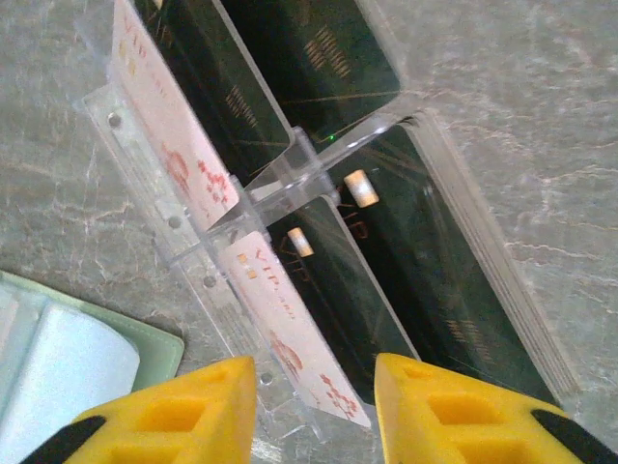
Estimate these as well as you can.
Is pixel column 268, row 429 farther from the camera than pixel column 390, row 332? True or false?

True

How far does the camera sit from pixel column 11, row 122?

Around 19.5 cm

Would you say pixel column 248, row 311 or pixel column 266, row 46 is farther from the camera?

Pixel column 248, row 311

